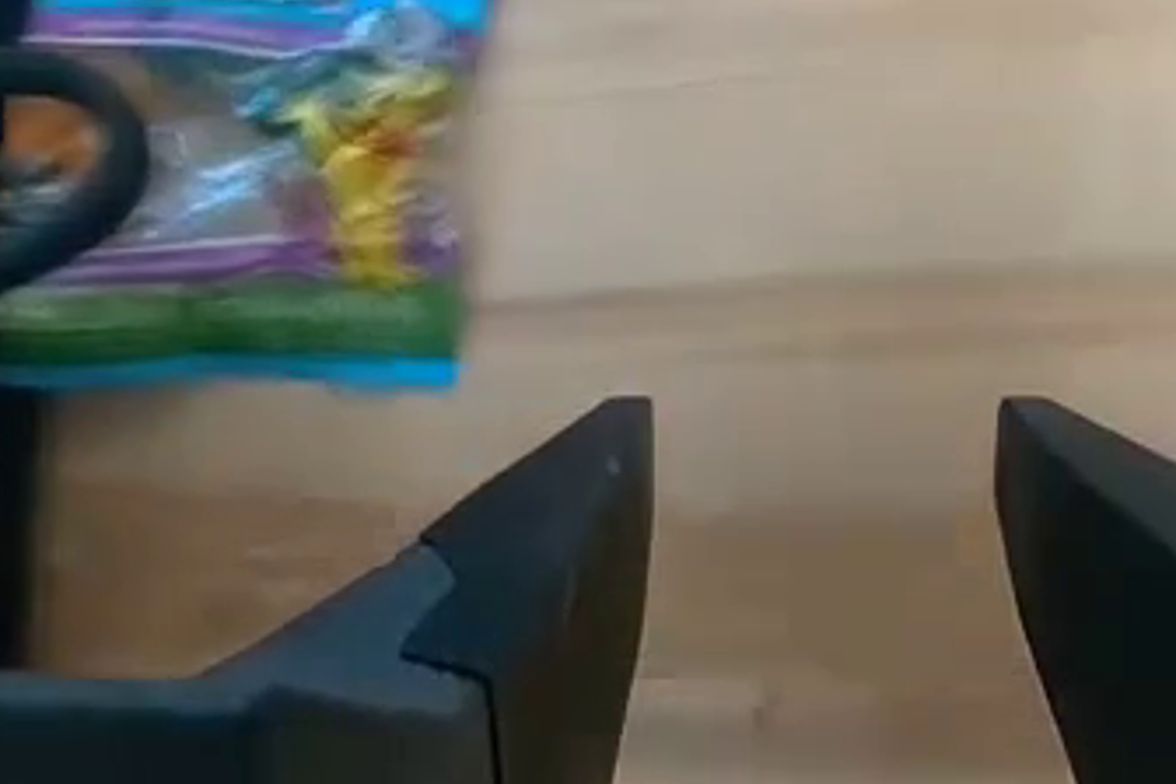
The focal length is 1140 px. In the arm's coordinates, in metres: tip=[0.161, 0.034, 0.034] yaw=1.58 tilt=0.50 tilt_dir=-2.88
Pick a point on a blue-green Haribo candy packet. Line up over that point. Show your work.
Blue-green Haribo candy packet: pixel (243, 89)
Going straight down, the gripper lands at: (862, 440)
Error right in the image ≈ -0.093 m
Error up in the image ≈ 0.053 m
Image right, in the arm's axes = (cos(yaw), sin(yaw)) = (cos(1.58), sin(1.58)) = (-0.009, 1.000)
Image up, in the arm's axes = (-sin(yaw), cos(yaw)) = (-1.000, -0.009)
Move = error right × image right + error up × image up = -0.093 × (-0.009, 1.000) + 0.053 × (-1.000, -0.009) = (-0.052, -0.093) m
Target = tip + move = (0.161, 0.034) + (-0.052, -0.093) = (0.109, -0.059) m
Length of the move = √((-0.052)² + (-0.093)²) = 0.107 m
Lined up before moving (within 0.02 m)? 0.107 ≥ 0.02, so no
